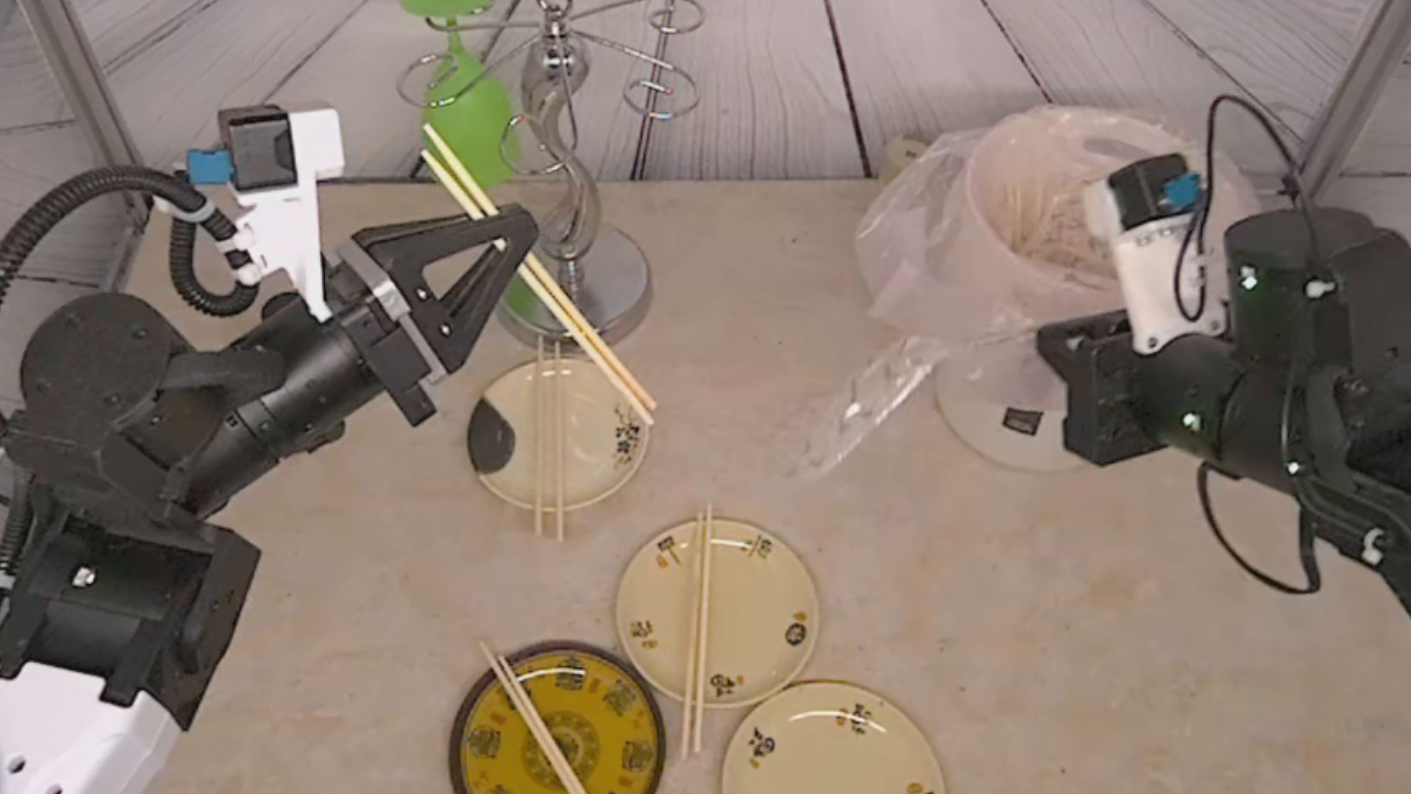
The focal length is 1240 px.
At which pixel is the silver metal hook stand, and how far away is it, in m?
(565, 7), 0.910 m
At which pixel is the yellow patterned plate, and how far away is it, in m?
(603, 724), 0.886 m
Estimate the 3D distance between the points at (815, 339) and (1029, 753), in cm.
39.1
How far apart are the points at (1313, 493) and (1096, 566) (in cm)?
49.3
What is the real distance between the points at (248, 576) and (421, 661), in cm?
42.0
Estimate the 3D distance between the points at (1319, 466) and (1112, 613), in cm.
49.0
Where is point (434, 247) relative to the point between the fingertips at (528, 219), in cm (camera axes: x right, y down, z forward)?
-3.9, 1.4, -3.2
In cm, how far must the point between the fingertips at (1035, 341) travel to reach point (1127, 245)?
11.1
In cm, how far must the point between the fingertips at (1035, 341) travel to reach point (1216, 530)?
14.9
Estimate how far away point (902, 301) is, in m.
0.899
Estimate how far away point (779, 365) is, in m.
1.101
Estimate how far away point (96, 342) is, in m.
0.466
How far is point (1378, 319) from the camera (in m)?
0.488
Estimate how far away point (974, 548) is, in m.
0.990
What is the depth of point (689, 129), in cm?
122.0
